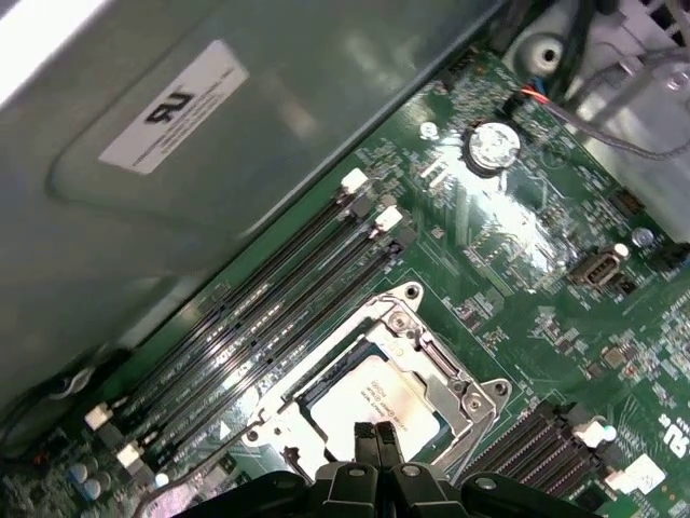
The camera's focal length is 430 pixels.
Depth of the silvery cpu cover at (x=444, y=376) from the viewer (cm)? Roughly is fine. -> Estimated at 18 centimeters.
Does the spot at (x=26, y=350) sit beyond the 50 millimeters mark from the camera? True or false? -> True
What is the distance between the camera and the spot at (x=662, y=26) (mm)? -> Approximately 183 millimeters.
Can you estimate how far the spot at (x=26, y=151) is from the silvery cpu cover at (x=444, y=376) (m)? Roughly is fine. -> About 0.16 meters apart.
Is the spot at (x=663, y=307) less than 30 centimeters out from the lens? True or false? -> True
